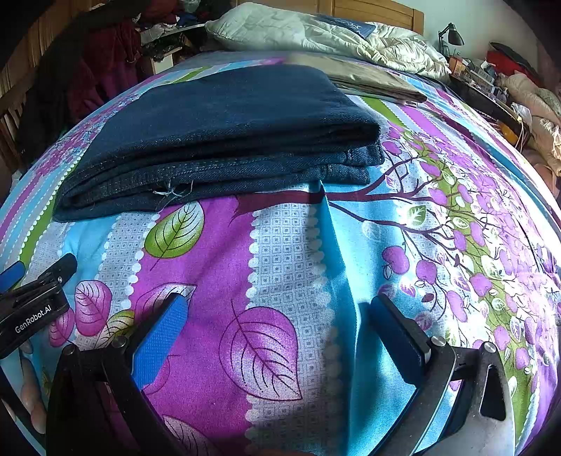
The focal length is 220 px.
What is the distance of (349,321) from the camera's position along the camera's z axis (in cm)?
10.0

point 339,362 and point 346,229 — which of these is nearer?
point 339,362

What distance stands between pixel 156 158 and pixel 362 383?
0.19 meters

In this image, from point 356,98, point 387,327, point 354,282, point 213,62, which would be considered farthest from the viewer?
point 213,62

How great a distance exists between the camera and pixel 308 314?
10.5cm

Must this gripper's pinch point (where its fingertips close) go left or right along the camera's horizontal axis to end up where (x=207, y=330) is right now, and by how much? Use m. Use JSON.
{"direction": "left", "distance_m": 0.039}

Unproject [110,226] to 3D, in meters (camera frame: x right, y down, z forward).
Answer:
(-0.146, -0.007, 0.145)

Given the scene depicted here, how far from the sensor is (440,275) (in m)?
0.11

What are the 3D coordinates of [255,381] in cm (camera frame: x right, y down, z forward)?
(-1.1, 7.0, 8.6)

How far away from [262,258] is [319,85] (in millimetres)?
188

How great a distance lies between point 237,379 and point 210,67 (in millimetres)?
789

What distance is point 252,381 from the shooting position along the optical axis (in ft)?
0.28

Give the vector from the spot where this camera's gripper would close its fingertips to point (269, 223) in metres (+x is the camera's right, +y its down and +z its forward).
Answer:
(-0.007, -0.044, 0.010)

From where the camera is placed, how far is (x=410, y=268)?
0.12 meters

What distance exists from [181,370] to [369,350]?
98mm

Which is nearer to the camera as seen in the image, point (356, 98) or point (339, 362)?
point (339, 362)

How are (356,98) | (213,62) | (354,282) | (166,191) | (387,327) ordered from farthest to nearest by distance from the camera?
(213,62) > (356,98) > (166,191) > (354,282) > (387,327)

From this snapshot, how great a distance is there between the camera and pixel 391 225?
134 millimetres

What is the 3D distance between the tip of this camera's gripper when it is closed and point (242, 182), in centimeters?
8.1

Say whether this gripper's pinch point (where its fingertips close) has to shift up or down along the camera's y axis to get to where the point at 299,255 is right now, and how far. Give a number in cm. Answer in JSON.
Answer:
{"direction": "up", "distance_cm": 2.5}

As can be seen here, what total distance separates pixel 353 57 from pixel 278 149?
1002 mm

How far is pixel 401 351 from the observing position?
0.229ft

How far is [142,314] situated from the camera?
0.345 ft

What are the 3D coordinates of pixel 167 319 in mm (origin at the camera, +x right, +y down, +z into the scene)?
(-52, 39, 85)

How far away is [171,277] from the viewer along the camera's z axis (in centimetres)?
12.1

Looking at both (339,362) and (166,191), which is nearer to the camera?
(339,362)

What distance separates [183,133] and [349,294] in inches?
5.72
